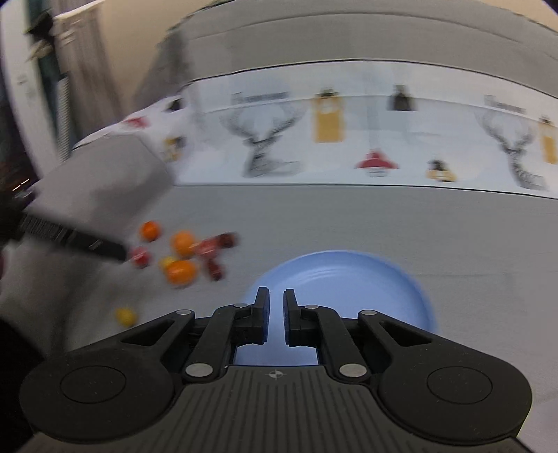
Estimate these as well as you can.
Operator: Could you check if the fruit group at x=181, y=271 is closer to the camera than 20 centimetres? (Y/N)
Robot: N.
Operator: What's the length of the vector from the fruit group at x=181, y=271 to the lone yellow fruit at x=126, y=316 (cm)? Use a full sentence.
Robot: The direct distance between the fruit group at x=181, y=271 and the lone yellow fruit at x=126, y=316 works out to 9.8 centimetres.
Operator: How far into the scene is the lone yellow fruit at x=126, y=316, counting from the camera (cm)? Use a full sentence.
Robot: Along the camera's viewing axis, the lone yellow fruit at x=126, y=316 is 28.5 centimetres out.
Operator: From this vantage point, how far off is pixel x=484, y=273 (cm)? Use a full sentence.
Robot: In camera coordinates, pixel x=484, y=273 has a depth of 26.3 centimetres.
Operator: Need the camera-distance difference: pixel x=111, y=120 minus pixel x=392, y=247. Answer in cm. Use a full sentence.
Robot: The additional distance from the camera to pixel x=111, y=120, beyond pixel x=392, y=247, is 50.9 centimetres.
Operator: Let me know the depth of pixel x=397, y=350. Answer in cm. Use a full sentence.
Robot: Pixel x=397, y=350 has a depth from the camera of 6.3 centimetres.
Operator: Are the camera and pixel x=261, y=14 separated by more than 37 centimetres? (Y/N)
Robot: Y.
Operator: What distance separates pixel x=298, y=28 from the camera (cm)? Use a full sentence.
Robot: From the viewpoint of this photo, pixel x=298, y=28 is 47.1 centimetres away.
